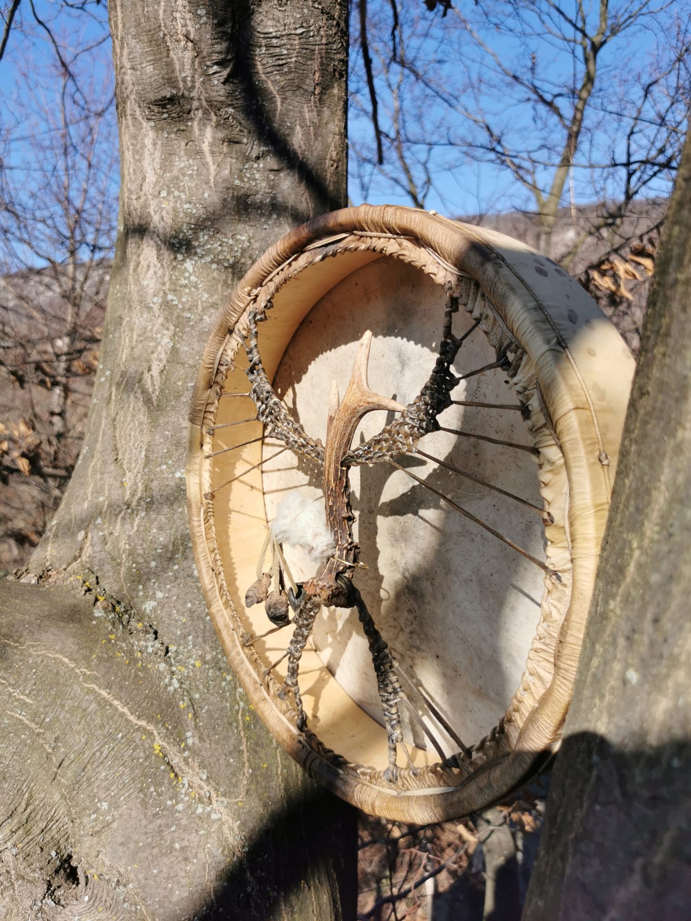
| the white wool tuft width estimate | 0.046 m |
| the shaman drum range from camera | 0.658 m |
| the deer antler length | 0.208 m |
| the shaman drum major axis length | 0.470 m |
